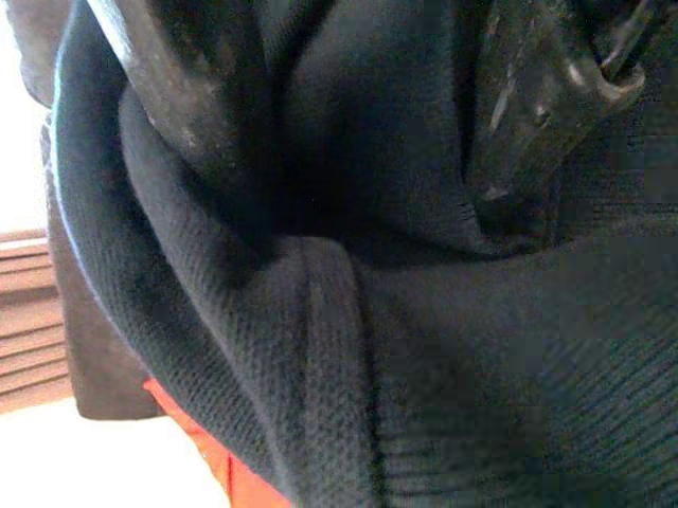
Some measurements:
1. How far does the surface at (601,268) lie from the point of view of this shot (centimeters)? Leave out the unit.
6.2
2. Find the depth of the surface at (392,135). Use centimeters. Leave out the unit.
8.5
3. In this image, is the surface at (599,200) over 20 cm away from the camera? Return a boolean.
False
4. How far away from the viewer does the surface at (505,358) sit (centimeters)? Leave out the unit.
5.9
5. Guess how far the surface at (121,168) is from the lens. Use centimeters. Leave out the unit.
7.3
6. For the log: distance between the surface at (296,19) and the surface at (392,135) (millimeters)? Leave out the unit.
32
